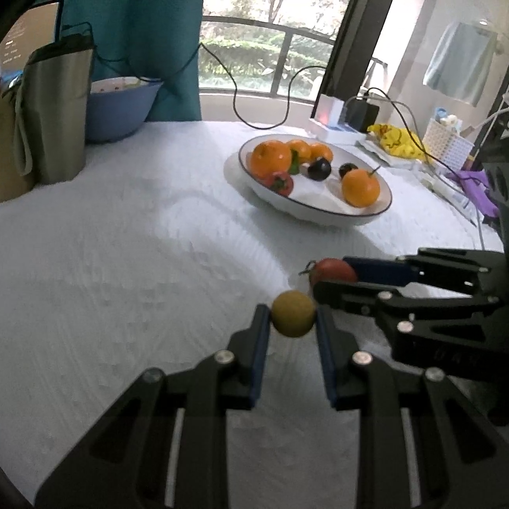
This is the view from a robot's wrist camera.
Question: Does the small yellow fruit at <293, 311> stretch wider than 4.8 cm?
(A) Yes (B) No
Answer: B

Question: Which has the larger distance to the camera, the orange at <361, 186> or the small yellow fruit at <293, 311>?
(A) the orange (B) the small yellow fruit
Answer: A

